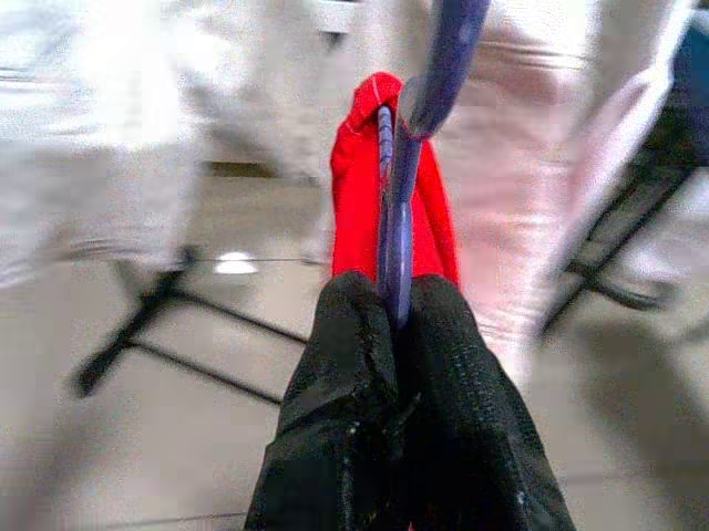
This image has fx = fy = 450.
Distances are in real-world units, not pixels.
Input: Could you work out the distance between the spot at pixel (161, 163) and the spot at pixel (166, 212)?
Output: approximately 0.056 meters
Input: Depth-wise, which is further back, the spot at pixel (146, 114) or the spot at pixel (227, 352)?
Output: the spot at pixel (227, 352)
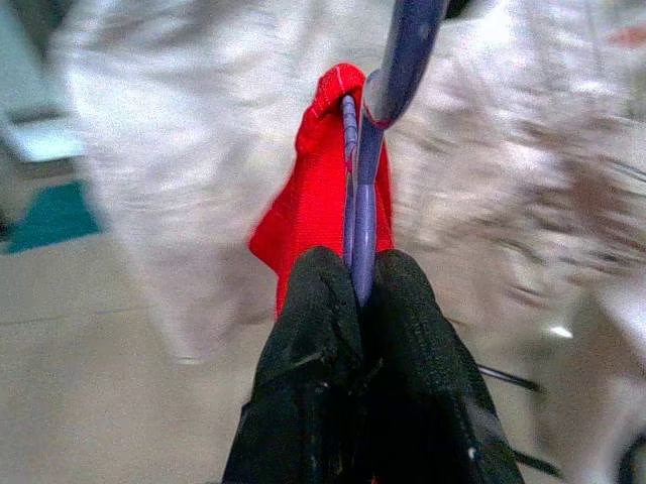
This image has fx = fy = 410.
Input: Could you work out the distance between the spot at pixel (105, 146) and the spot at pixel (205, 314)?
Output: approximately 0.208 meters
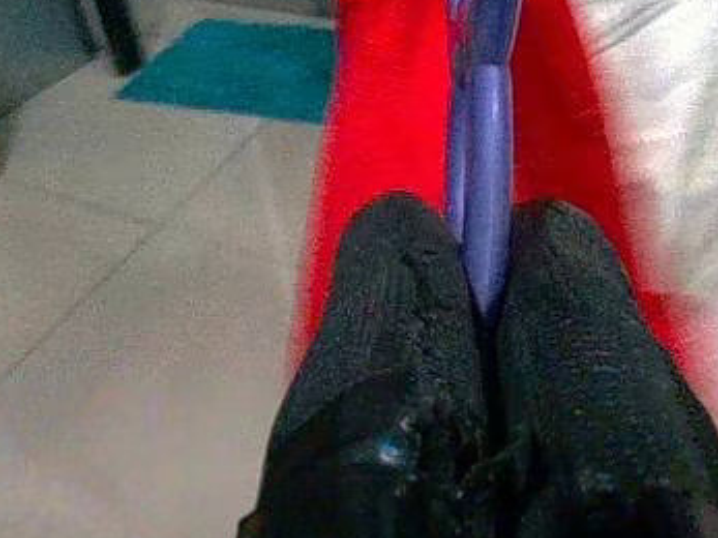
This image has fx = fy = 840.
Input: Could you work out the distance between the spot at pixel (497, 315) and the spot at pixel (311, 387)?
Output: approximately 0.023 meters
